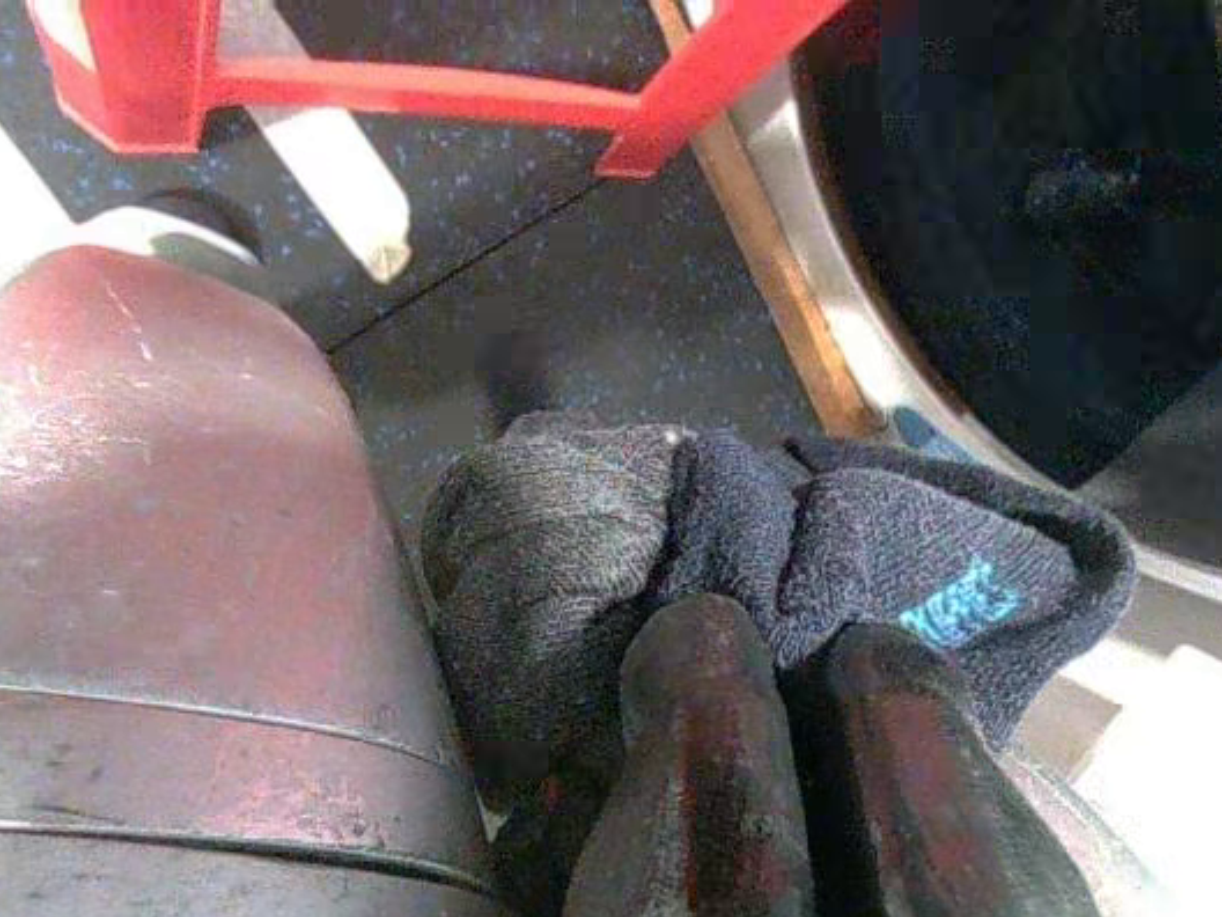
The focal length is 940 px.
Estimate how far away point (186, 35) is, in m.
0.367
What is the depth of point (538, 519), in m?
0.110
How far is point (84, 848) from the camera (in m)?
0.069
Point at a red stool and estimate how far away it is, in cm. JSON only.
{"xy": [137, 68], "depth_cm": 38.8}
